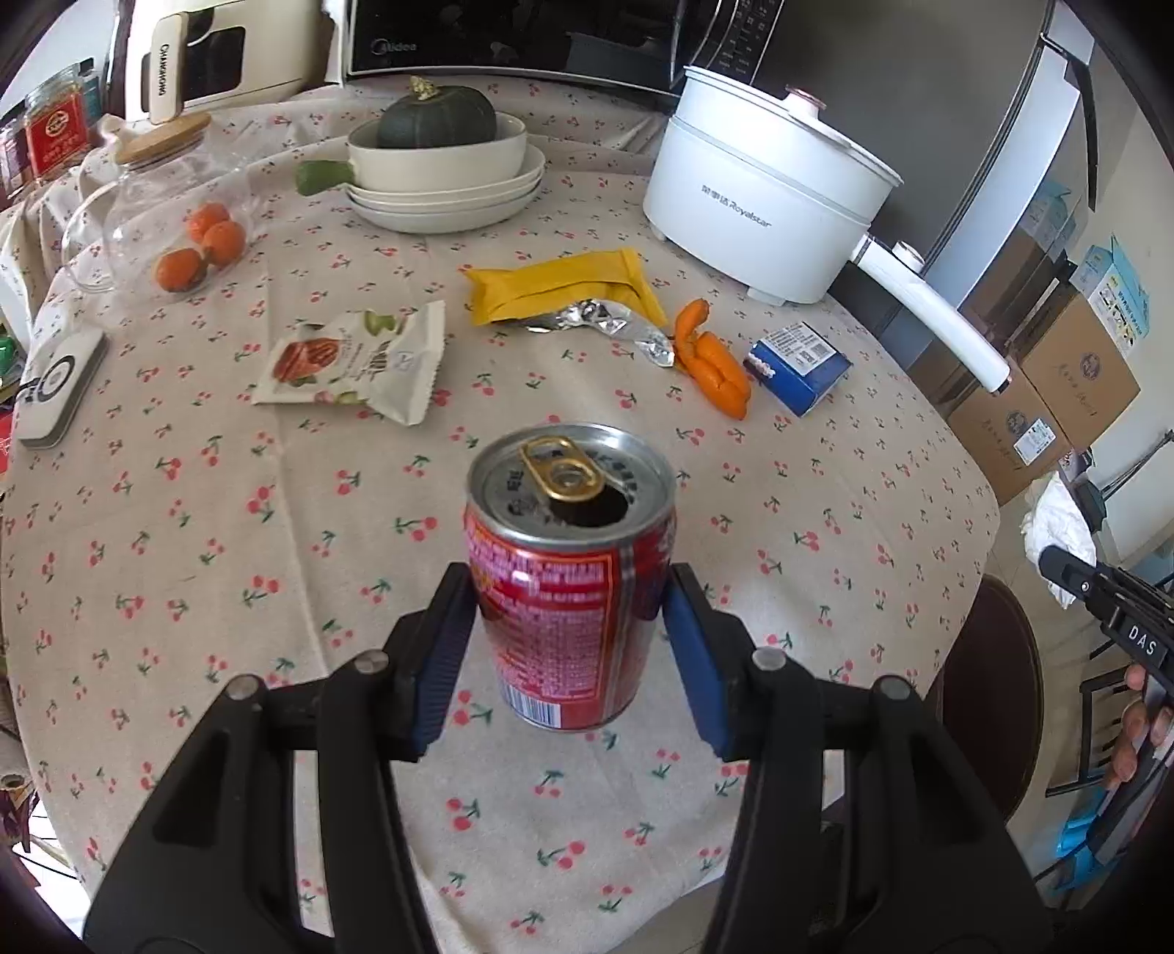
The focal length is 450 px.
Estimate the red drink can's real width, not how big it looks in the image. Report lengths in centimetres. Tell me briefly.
4.5 centimeters, roughly.

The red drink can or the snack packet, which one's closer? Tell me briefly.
The red drink can.

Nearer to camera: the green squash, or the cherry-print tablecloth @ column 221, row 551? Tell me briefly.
The cherry-print tablecloth is nearer the lens.

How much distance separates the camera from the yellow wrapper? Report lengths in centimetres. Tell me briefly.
I'd say 26.5 centimeters.

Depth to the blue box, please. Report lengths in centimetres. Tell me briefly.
Its depth is about 28.0 centimeters.

